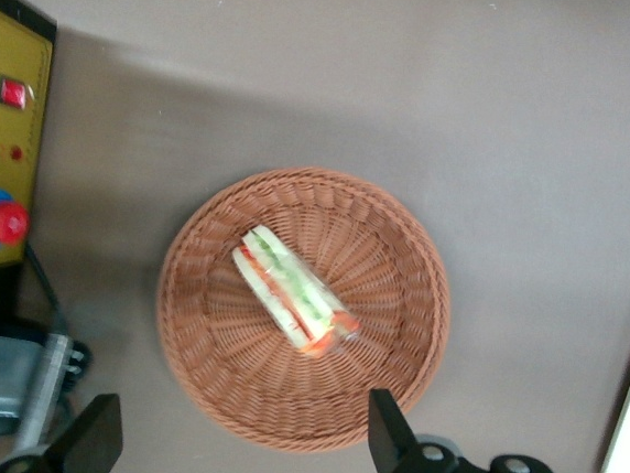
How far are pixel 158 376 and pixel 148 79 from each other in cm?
33.3

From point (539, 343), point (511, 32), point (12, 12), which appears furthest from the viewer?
point (539, 343)

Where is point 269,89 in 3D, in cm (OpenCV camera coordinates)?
(-4.9, -15.6, 45.9)

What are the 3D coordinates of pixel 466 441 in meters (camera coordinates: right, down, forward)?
(0.178, 0.242, 0.497)

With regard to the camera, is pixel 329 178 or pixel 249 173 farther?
pixel 249 173

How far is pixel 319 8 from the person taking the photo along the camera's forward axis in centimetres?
45.2

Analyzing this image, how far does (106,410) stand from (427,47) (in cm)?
45.2

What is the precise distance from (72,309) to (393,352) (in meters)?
0.369

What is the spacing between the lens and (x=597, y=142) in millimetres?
464

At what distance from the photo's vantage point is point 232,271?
46.3 centimetres

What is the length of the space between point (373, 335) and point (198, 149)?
0.279m

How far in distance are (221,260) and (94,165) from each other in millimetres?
176

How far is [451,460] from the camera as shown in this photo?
10.2cm

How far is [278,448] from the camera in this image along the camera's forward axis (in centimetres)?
43.7

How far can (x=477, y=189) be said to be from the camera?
0.469 meters

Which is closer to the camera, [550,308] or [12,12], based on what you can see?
[12,12]

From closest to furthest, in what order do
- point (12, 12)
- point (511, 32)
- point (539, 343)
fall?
point (12, 12) → point (511, 32) → point (539, 343)

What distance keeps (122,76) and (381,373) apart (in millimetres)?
426

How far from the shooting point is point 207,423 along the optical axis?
1.627ft

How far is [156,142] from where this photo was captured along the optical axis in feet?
1.524

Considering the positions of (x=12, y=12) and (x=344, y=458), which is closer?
(x=12, y=12)

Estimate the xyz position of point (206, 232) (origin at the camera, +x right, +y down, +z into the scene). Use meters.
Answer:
(-0.110, -0.004, 0.432)

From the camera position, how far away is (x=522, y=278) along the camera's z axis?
47.8 centimetres
